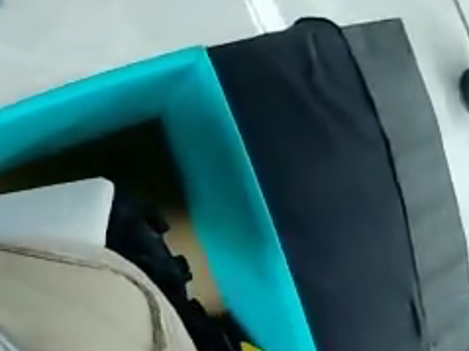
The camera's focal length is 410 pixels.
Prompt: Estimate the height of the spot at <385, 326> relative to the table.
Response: 0.000 m

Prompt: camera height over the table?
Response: 0.323 m

